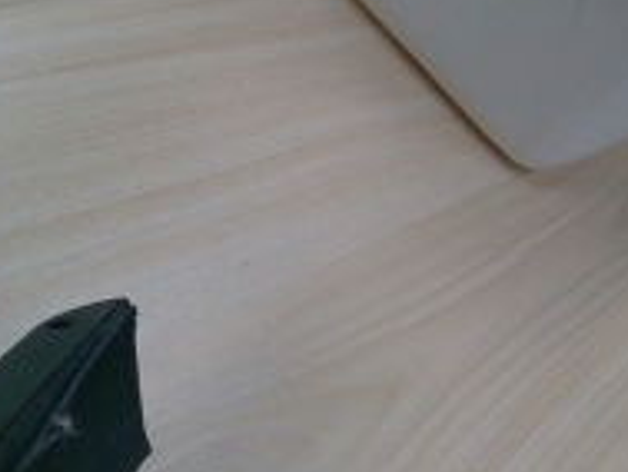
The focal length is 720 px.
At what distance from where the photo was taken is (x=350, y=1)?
0.310 metres

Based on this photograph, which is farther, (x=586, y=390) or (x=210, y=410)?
(x=586, y=390)

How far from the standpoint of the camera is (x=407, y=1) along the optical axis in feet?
0.921

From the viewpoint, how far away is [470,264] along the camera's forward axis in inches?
9.23

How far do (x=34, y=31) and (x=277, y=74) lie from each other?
0.079 m

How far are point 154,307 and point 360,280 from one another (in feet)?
0.203

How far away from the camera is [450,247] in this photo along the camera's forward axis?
23.6 centimetres

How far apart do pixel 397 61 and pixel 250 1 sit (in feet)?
0.202

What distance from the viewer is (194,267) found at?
0.633ft

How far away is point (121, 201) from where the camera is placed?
0.648 feet

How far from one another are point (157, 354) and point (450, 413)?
7.8cm

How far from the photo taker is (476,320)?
0.717ft

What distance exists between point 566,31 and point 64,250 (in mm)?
168

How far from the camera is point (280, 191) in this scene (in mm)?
223

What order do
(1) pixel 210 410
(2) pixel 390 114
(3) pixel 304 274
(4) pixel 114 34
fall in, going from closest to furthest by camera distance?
1. (1) pixel 210 410
2. (3) pixel 304 274
3. (4) pixel 114 34
4. (2) pixel 390 114

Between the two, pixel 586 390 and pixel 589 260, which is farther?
pixel 589 260

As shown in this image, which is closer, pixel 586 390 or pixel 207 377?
pixel 207 377

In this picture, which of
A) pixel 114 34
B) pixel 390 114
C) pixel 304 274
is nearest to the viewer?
pixel 304 274

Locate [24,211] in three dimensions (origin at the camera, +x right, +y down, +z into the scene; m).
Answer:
(-0.072, -0.006, 0.183)

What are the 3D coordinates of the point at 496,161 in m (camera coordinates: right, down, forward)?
(0.070, -0.028, 0.278)

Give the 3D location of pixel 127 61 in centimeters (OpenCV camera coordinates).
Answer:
(-5.8, -5.4, 23.2)

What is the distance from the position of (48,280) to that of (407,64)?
17.8 cm

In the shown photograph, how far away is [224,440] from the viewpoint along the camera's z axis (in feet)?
0.540
